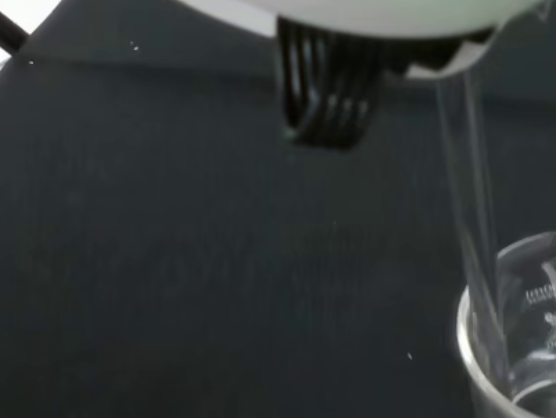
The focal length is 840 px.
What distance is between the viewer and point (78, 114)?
0.513m

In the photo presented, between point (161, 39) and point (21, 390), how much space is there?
24.8cm

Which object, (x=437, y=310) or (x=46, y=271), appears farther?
(x=46, y=271)

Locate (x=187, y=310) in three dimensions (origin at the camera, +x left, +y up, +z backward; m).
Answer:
(0.042, -0.048, -0.399)

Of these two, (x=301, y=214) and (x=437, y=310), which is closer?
(x=437, y=310)

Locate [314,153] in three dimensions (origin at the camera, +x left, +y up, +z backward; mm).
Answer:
(-19, 29, -445)

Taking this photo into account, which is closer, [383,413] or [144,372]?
[383,413]

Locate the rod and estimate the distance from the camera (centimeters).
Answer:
(473, 215), 38.9 centimeters

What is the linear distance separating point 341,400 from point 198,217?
0.132 metres

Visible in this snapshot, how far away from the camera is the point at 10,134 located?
517mm

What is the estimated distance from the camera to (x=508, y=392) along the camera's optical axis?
1.014 feet

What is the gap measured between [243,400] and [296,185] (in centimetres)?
12.1

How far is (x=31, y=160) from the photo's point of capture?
1.628ft

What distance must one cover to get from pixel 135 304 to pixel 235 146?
10.7cm

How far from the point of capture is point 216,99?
0.492 m

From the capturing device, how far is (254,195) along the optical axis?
436mm

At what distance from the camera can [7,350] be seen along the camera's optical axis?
1.343 ft

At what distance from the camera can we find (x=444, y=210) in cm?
40.1
